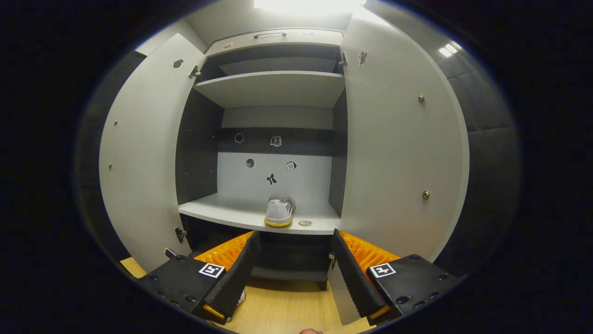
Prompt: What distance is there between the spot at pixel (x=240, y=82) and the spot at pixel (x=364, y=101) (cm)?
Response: 36.6 centimetres

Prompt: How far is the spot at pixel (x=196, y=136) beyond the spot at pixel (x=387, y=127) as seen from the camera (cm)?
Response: 26.0 centimetres

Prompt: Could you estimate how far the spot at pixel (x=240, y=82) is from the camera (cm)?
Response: 35.3 centimetres

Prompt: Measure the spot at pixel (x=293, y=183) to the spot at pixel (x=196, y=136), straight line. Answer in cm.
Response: 42.7 centimetres

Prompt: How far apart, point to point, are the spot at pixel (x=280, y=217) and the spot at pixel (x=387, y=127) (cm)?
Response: 30.6 centimetres

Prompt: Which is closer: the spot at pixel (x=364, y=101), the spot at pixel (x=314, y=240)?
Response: the spot at pixel (x=364, y=101)

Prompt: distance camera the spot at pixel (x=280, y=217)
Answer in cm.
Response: 33.6 centimetres

